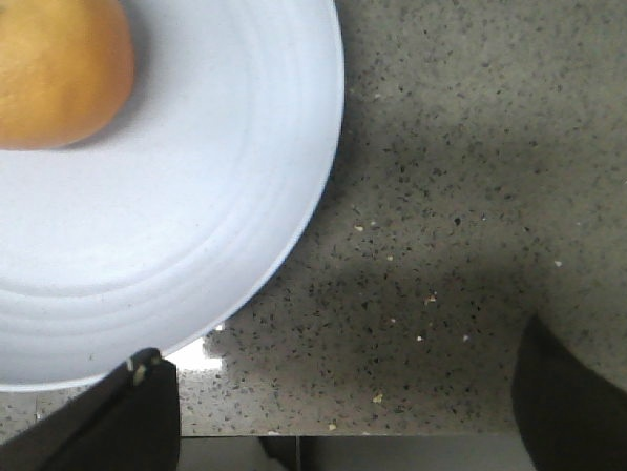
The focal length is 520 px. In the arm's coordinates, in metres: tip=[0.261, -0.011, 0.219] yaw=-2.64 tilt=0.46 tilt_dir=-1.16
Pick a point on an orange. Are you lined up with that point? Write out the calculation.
Orange: pixel (66, 49)
Where the gripper would land: (332, 339)
Offset right in the image ≈ -0.086 m
Offset up in the image ≈ 0.099 m
Image right, in the arm's axes = (cos(yaw), sin(yaw)) = (cos(-2.64), sin(-2.64)) = (-0.877, -0.481)
Image up, in the arm's axes = (-sin(yaw), cos(yaw)) = (0.481, -0.877)
Move = offset right · image right + offset up · image up = -0.086 · (-0.877, -0.481) + 0.099 · (0.481, -0.877) = (0.123, -0.045) m
Goal = tip + move = (0.261, -0.011) + (0.123, -0.045) = (0.384, -0.056) m
Distance to move = √(0.123² + (-0.045)²) = 0.131 m
Lined up (within 0.02 m)? 0.131 ≥ 0.02, so no
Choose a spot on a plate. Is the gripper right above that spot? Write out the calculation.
Plate: pixel (145, 228)
Where the gripper would land: (332, 339)
Offset right in the image ≈ -0.078 m
Offset up in the image ≈ 0.049 m
Image right, in the arm's axes = (cos(yaw), sin(yaw)) = (cos(-2.64), sin(-2.64)) = (-0.877, -0.481)
Image up, in the arm's axes = (-sin(yaw), cos(yaw)) = (0.481, -0.877)
Move = offset right · image right + offset up · image up = -0.078 · (-0.877, -0.481) + 0.049 · (0.481, -0.877) = (0.092, -0.005) m
Goal = tip + move = (0.261, -0.011) + (0.092, -0.005) = (0.353, -0.016) m
Distance to move = √(0.092² + (-0.005)²) = 0.092 m
Lined up (within 0.02 m)? 0.092 ≥ 0.02, so no
